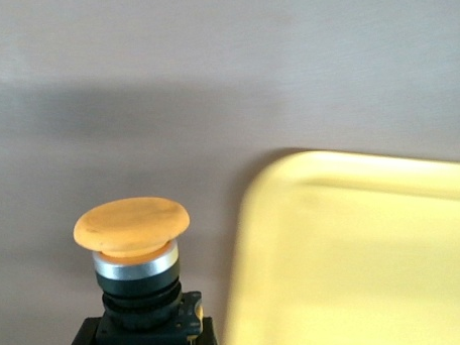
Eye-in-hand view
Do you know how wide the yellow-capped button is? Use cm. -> 3.8
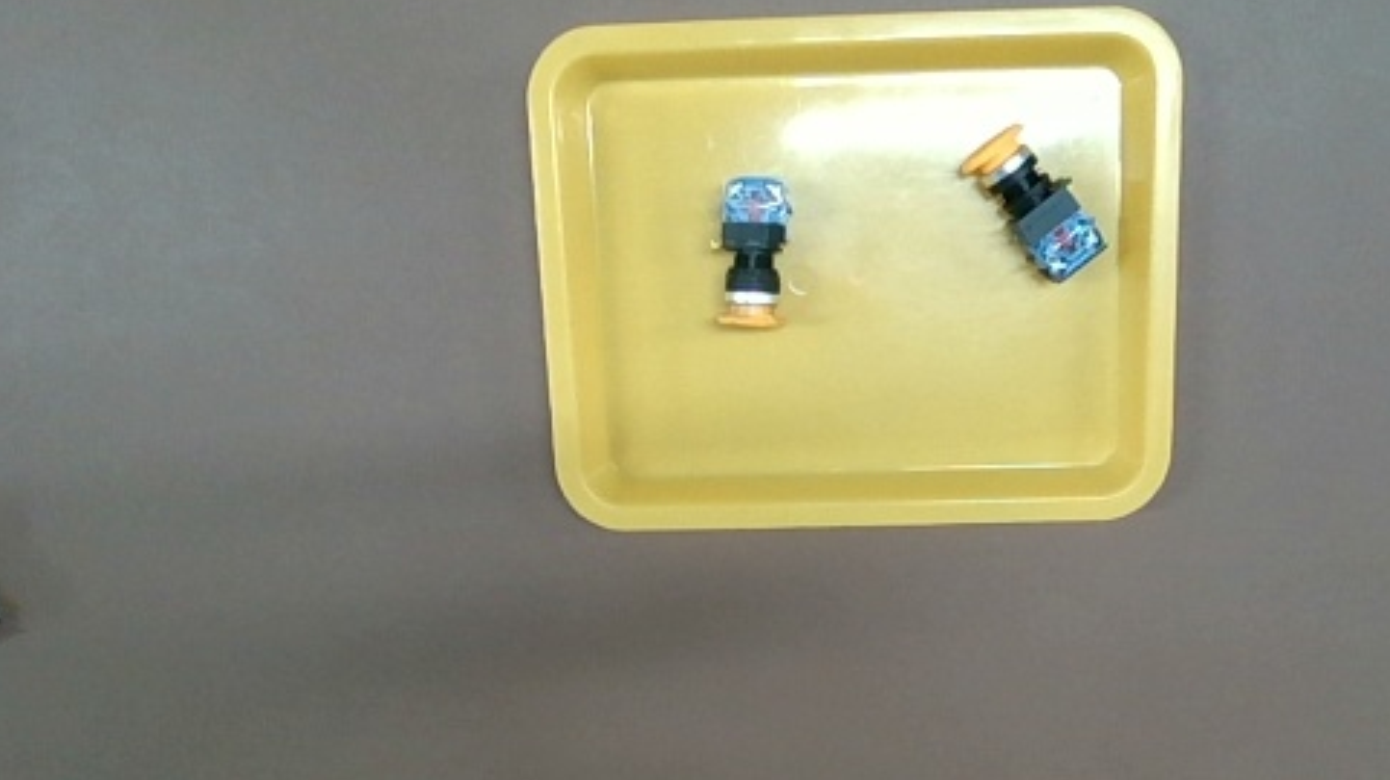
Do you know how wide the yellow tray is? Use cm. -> 33.1
